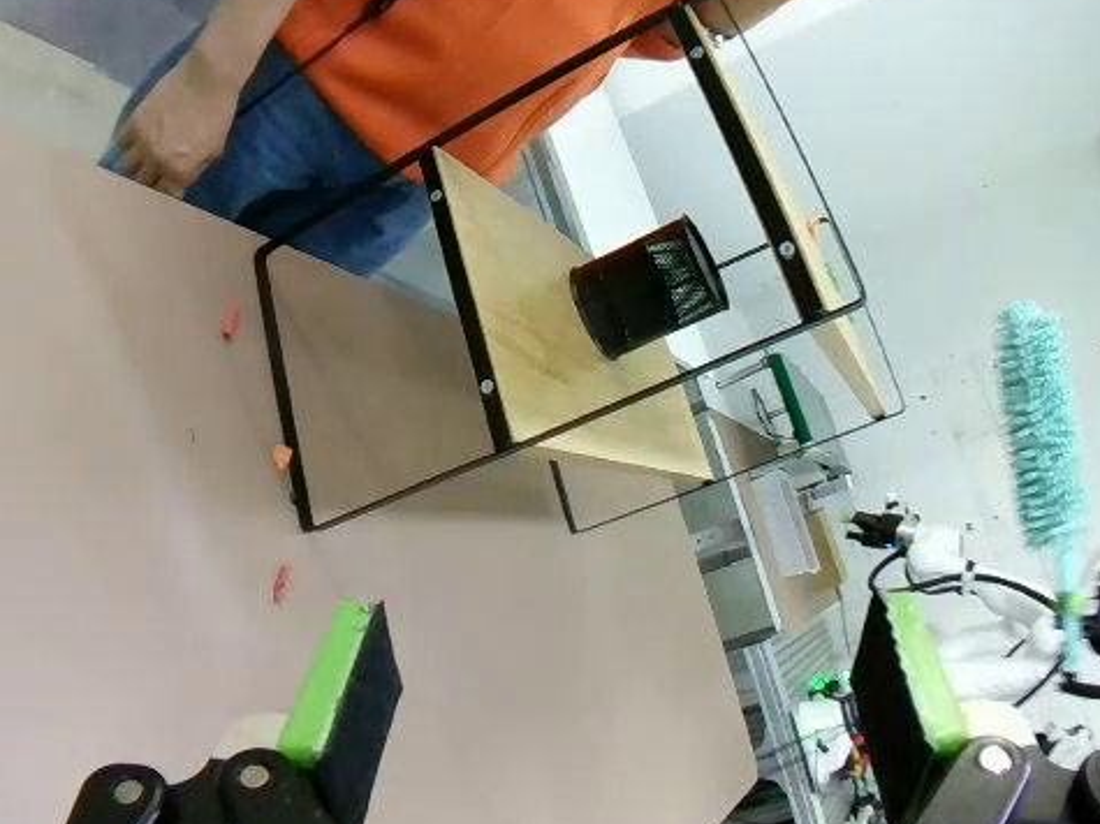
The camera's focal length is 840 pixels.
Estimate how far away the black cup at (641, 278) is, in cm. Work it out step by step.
Physical size ~ 7.1 cm
Endpoints: (627, 246), (667, 333)
Apparent size = sqrt((667 - 627)**2 + (333 - 246)**2) = 96 px
Depth = focal length * physical size / apparent size = 840 * 7.1 / 96 = 62.1 cm
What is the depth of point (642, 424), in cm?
65.8
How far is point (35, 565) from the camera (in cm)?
34.1
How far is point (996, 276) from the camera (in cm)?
326.0
